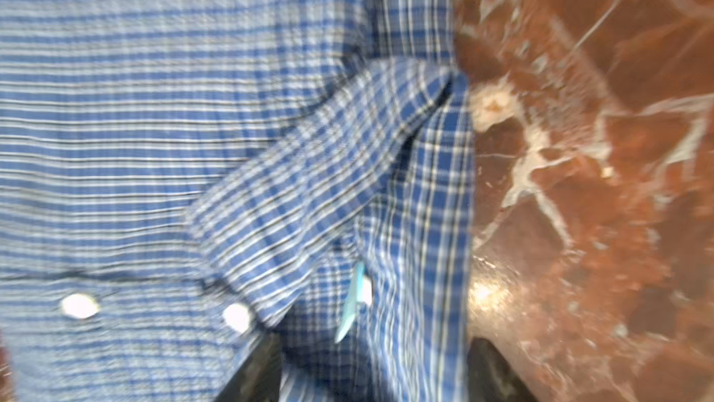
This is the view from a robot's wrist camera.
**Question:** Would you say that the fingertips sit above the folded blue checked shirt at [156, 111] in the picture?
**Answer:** no

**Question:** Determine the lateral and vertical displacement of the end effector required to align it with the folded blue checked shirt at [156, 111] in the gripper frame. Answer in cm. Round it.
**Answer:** 8 to the left / 4 up

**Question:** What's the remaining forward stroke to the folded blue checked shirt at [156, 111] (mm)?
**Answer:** 59

